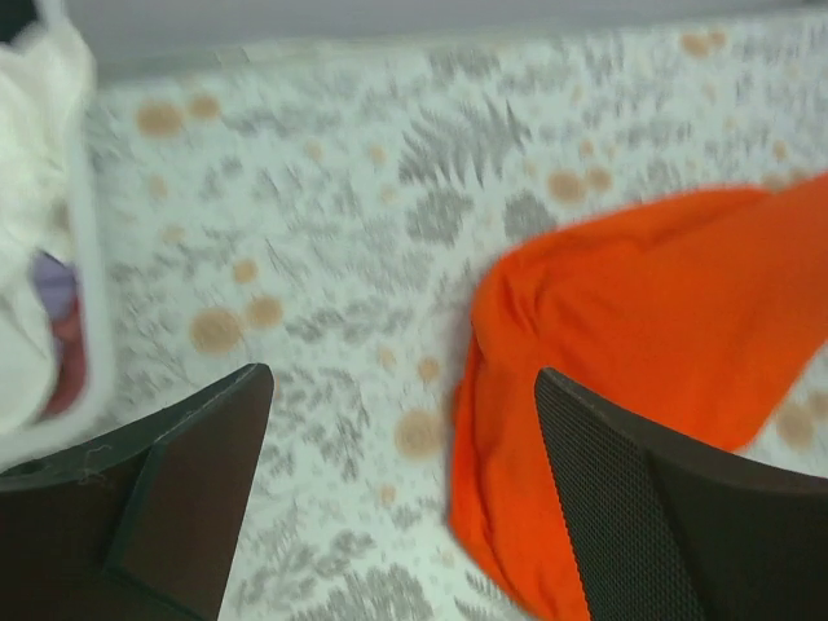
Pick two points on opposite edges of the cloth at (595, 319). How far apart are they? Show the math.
Physical size ≈ 26.9 cm
Edges: (517, 248), (737, 448)
Size in the image = √((737 − 517)² + (448 − 248)²) = 297 px
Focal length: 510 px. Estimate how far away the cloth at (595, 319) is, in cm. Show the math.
Distance from the camera = focal length × physical size / size in the image = 510 × 26.9 / 297 = 46.2 cm
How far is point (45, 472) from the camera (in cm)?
7.0
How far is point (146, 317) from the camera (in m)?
0.395
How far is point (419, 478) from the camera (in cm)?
39.8
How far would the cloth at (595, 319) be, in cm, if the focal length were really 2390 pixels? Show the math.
Distance from the camera = focal length × physical size / size in the image = 2390 × 26.9 / 297 = 216.5 cm
